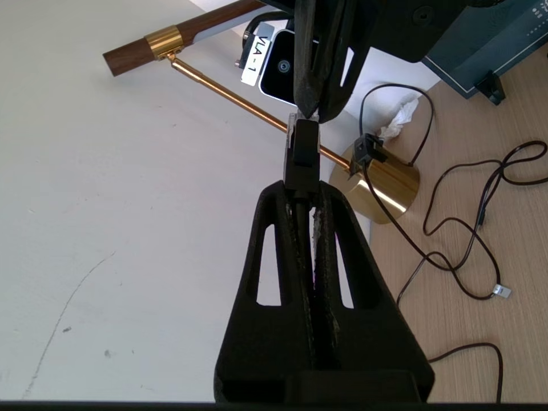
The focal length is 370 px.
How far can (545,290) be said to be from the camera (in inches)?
14.36

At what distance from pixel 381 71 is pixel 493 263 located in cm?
44.9

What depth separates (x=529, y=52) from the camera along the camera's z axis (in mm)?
546

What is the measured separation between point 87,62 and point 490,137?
60.6 centimetres

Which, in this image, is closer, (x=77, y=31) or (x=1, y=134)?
(x=1, y=134)

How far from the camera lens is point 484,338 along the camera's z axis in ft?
1.29

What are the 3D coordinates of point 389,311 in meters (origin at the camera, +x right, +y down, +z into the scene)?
(0.025, 0.023, 0.082)

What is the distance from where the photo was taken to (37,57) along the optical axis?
20.79 inches

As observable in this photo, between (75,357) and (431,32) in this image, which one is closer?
(431,32)

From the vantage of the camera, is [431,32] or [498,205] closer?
[431,32]

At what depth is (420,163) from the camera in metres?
0.65

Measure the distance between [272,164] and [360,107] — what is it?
8.89 inches

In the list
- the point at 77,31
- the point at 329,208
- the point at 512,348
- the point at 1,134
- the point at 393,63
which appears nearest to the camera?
the point at 329,208

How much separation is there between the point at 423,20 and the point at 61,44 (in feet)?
1.86

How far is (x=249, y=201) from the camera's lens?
0.58 meters

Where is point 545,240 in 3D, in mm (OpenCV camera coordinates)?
(282, 37, 390)

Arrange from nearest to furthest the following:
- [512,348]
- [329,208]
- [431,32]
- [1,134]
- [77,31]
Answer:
[329,208]
[431,32]
[512,348]
[1,134]
[77,31]

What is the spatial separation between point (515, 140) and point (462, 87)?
15.4 cm

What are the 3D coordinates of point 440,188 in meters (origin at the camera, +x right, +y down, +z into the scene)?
(0.253, -0.025, 0.569)

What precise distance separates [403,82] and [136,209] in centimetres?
55.6

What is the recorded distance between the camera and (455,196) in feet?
1.75

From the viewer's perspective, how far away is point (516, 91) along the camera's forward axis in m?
0.53

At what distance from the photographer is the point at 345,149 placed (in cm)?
76.8
